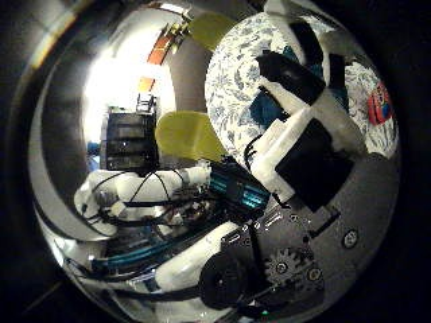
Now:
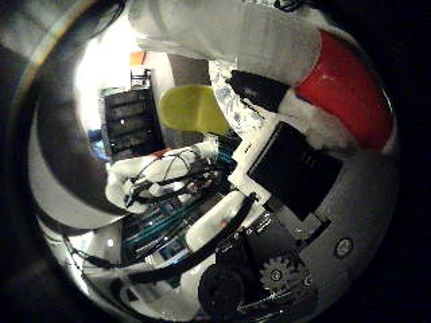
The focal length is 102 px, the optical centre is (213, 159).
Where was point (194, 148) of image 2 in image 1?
[183, 173]
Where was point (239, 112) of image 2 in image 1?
[233, 130]
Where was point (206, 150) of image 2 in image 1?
[197, 176]
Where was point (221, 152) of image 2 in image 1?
[214, 180]
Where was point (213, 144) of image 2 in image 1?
[205, 170]
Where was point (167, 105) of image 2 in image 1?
[165, 127]
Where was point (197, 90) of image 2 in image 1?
[195, 116]
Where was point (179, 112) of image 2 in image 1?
[175, 137]
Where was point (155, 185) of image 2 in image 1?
[119, 204]
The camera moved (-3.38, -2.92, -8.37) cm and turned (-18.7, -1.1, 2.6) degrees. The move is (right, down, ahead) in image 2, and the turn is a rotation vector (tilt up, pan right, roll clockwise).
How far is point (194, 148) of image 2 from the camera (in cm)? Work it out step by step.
Same point in image 1: (183, 173)
Lens distortion: small
Without the rotation = (183, 173) rotated by (18.7, 1.1, -2.6) degrees = (185, 141)
Parallax in x = 185 - 194 = -9 px, too small to triangulate
Estimated depth ≈ 57.6 cm
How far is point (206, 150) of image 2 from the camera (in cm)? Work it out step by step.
Same point in image 1: (197, 176)
Lens distortion: small
Without the rotation = (197, 176) rotated by (18.7, 1.1, -2.6) degrees = (199, 143)
Parallax in x = 199 - 206 = -7 px, too small to triangulate
Estimated depth ≈ 62.0 cm
